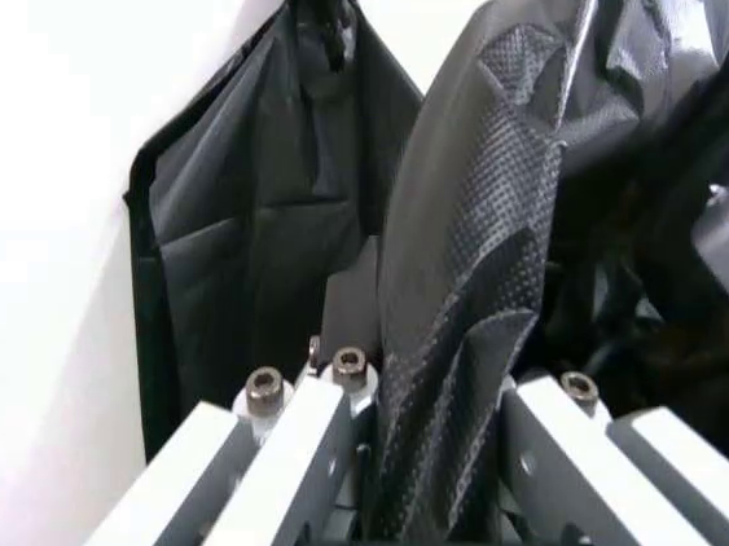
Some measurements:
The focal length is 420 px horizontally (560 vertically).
which is deeper pixel x=260, y=1 or pixel x=651, y=434
Answer:
Pixel x=260, y=1
What's the distance from my viewpoint to pixel x=88, y=185? No need to be exact.
Answer:
Approximately 27 centimeters
Give the 3D distance separating the bag seen at x=456, y=338 and pixel x=172, y=219. No need to be exact.
Answer:
Approximately 21 centimeters
the depth at the bag seen at x=456, y=338? No need to be exact.
Answer:
Approximately 9 centimeters
What depth does the camera see pixel x=91, y=39 at? No need to be exact.
Answer:
Approximately 26 centimeters
Estimate the distance from the camera to pixel x=172, y=219. No need to be exact.
Answer:
Approximately 25 centimeters
distance from camera to pixel x=330, y=67? No need to be exact.
Answer:
Approximately 32 centimeters
